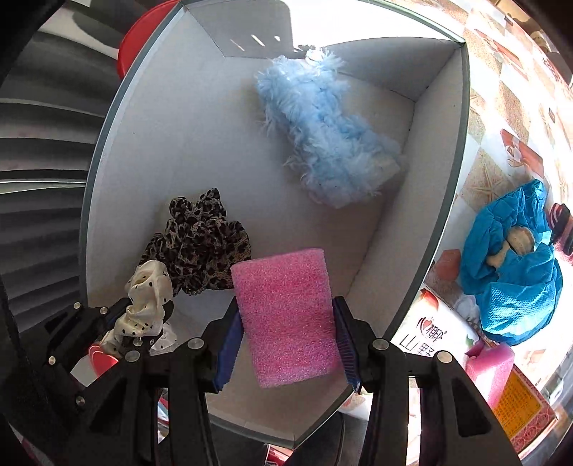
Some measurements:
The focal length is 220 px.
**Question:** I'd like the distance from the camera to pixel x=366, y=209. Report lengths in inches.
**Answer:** I'd estimate 6.3 inches.

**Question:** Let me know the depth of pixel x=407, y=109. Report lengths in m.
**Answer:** Looks like 0.139 meters.

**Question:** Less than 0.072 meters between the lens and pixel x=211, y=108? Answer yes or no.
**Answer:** No

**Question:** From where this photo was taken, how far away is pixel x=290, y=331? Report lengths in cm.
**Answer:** Roughly 10.3 centimeters.

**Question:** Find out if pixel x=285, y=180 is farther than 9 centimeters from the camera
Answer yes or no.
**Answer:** Yes

